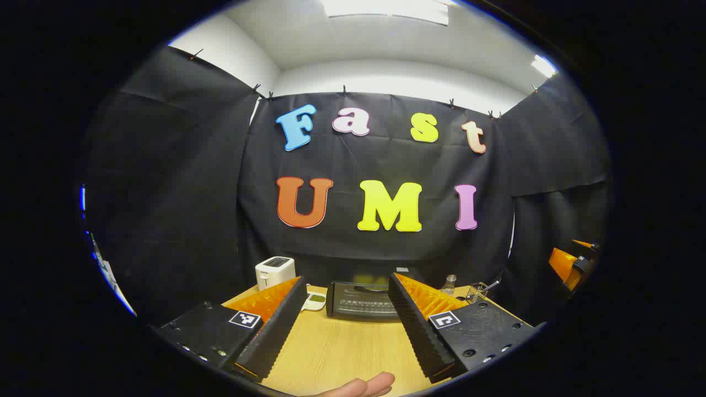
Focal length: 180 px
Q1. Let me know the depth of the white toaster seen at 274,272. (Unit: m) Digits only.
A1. 0.561

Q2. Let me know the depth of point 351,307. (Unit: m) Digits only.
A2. 0.474

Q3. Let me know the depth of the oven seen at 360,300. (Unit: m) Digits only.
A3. 0.473

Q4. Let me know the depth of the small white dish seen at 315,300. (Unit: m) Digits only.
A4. 0.594

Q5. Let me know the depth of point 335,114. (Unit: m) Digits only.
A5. 0.910

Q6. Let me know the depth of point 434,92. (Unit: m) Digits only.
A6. 0.980

